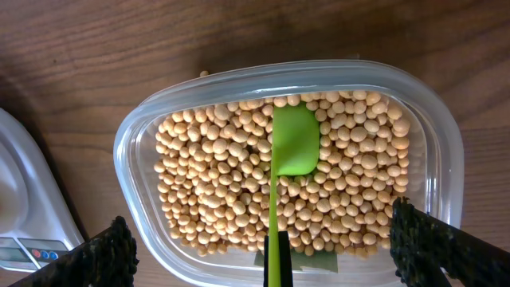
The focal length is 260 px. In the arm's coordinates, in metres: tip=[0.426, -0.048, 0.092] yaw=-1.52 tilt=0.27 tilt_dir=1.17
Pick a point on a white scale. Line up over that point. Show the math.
White scale: pixel (40, 233)
Spot straight below the gripper: (276, 177)
Offset right in the image ≈ -0.252 m
Offset up in the image ≈ -0.114 m
Image right, in the arm's axes = (cos(yaw), sin(yaw)) = (cos(-1.52), sin(-1.52)) = (0.051, -0.999)
Image up, in the arm's axes = (-sin(yaw), cos(yaw)) = (0.999, 0.051)
Move = offset right × image right + offset up × image up = -0.252 × (0.051, -0.999) + (-0.114) × (0.999, 0.051) = (-0.127, 0.246) m
New position = tip + move = (0.426, -0.048) + (-0.127, 0.246) = (0.299, 0.198) m
Length of the move = √((-0.127)² + 0.246²) = 0.277 m
Lined up already (within 0.02 m)? 0.277 ≥ 0.02, so no
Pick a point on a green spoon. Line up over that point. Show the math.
Green spoon: pixel (295, 159)
Spot straight below the gripper: (276, 177)
Offset right in the image ≈ 0.011 m
Offset up in the image ≈ 0.012 m
Image right, in the arm's axes = (cos(yaw), sin(yaw)) = (cos(-1.52), sin(-1.52)) = (0.051, -0.999)
Image up, in the arm's axes = (-sin(yaw), cos(yaw)) = (0.999, 0.051)
Move = offset right × image right + offset up × image up = 0.011 × (0.051, -0.999) + 0.012 × (0.999, 0.051) = (0.013, -0.010) m
New position = tip + move = (0.426, -0.048) + (0.013, -0.010) = (0.439, -0.058) m
Length of the move = √(0.013² + (-0.010)²) = 0.016 m
Lined up already (within 0.02 m)? 0.016 < 0.02, so yes
